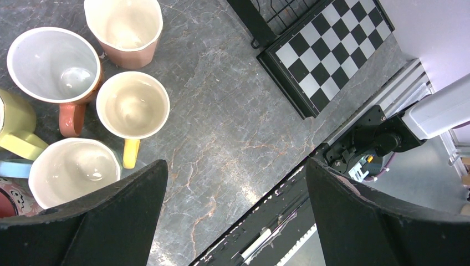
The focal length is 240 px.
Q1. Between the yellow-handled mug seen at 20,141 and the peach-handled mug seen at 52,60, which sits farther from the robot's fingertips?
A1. The peach-handled mug

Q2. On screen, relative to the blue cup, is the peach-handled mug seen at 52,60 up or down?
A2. Up

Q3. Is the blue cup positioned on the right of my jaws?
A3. No

